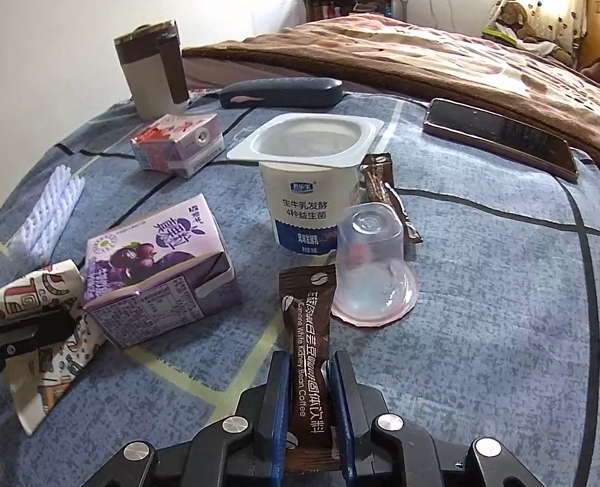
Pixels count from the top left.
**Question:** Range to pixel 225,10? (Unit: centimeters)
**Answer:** 146.5 cm

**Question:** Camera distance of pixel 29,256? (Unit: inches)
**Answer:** 7.1 in

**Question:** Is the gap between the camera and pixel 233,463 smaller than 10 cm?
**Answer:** Yes

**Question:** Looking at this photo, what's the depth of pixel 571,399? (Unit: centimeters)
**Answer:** 9.0 cm

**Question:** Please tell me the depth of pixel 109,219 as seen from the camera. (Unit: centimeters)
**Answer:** 22.1 cm

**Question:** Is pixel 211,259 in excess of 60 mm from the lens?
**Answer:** Yes

